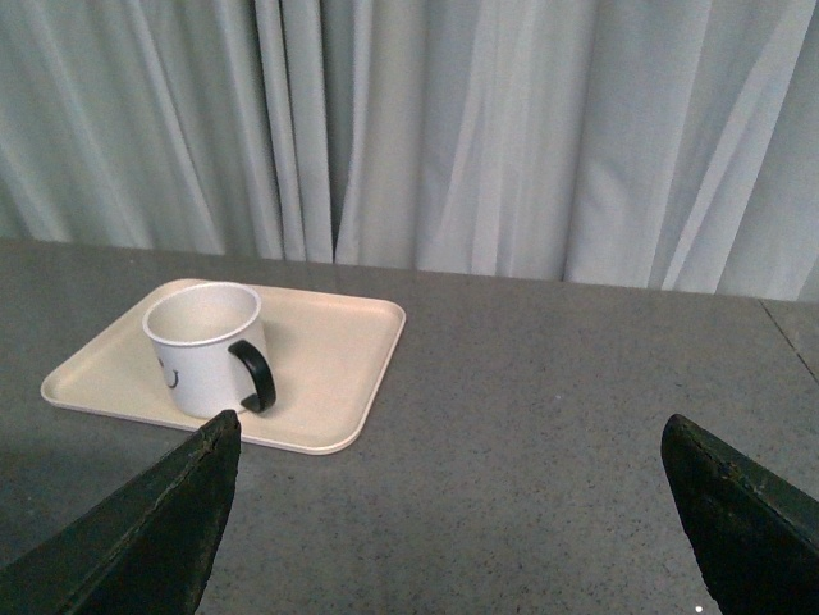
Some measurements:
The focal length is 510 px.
[request] If you want to line up with the mug, is it a left or a right move?
1: left
2: right
[reply] 1: left
[request] Along the tool's pointing axis, how far past the tip is the mug?
1: 0.552 m
2: 0.262 m
3: 0.124 m
4: 1.163 m
[reply] 2: 0.262 m
